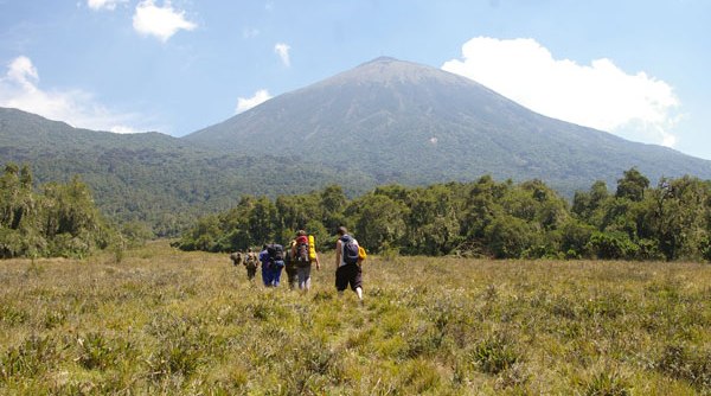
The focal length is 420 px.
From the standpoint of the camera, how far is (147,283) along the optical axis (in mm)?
12383

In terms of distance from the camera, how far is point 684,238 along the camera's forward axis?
118ft

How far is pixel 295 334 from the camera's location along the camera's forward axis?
656 centimetres

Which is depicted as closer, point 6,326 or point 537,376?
point 537,376

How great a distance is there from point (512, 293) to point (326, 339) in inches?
269

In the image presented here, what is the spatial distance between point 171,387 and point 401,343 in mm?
3284

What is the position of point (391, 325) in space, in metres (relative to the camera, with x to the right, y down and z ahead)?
(0.63, 2.23, 7.43)

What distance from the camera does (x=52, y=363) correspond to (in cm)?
478

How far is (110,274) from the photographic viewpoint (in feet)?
61.1

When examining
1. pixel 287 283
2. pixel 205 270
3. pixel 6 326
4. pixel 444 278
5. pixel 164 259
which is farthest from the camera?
pixel 164 259

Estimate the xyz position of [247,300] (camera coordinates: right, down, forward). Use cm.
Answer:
(-220, 208, 861)

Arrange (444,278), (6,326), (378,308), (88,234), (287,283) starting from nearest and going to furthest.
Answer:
(6,326) < (378,308) < (287,283) < (444,278) < (88,234)

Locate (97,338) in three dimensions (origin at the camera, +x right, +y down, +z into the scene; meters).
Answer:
(-3.33, 1.81, 5.48)

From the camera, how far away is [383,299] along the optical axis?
976 cm

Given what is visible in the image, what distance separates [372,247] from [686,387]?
6189 centimetres

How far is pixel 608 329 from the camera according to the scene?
7152mm

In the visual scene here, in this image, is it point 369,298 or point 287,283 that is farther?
point 287,283

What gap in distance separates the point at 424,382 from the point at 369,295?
18.5 feet

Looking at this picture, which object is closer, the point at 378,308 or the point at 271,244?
the point at 378,308

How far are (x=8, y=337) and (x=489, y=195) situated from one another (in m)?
64.7

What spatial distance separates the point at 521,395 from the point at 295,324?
12.9 feet

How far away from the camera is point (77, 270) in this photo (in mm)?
22125

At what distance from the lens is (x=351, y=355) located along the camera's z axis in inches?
231
